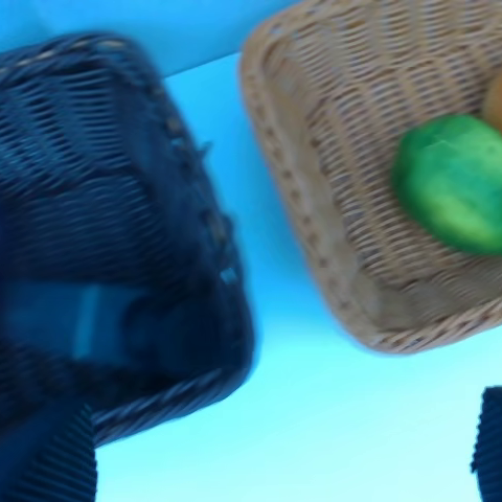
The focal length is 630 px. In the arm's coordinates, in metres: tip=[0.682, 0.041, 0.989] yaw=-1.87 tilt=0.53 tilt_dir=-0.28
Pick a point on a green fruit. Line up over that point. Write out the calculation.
Green fruit: pixel (463, 182)
Spot straight below the gripper: (281, 360)
Gap right in the image ≈ 0.092 m
Gap up in the image ≈ 0.090 m
Image right, in the arm's axes = (cos(yaw), sin(yaw)) = (cos(-1.87), sin(-1.87)) = (-0.295, -0.956)
Image up, in the arm's axes = (-sin(yaw), cos(yaw)) = (0.956, -0.295)
Move = gap right × image right + gap up × image up = 0.092 × (-0.295, -0.956) + 0.090 × (0.956, -0.295) = (0.059, -0.115) m
New position = tip + move = (0.682, 0.041) + (0.059, -0.115) = (0.741, -0.074) m
Distance to move = √(0.059² + (-0.115)²) = 0.129 m
Lined up before moving (within 0.02 m)? 0.129 ≥ 0.02, so no
